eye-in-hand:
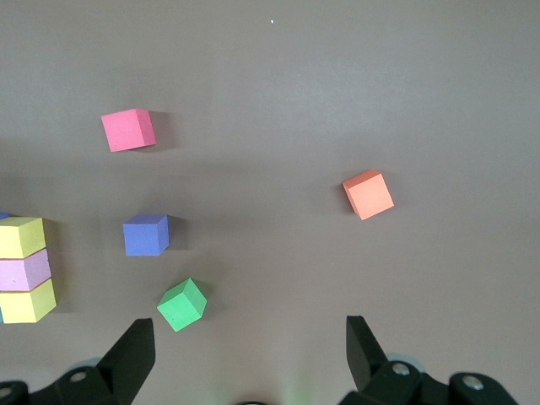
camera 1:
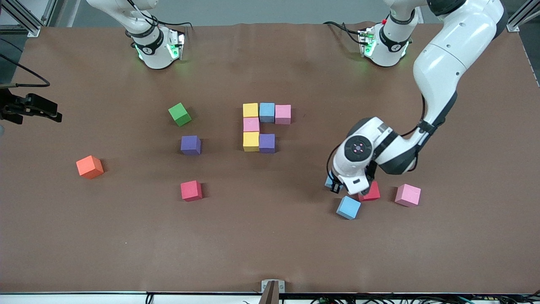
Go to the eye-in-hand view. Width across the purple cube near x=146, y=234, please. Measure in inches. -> Close to 3.1 inches.
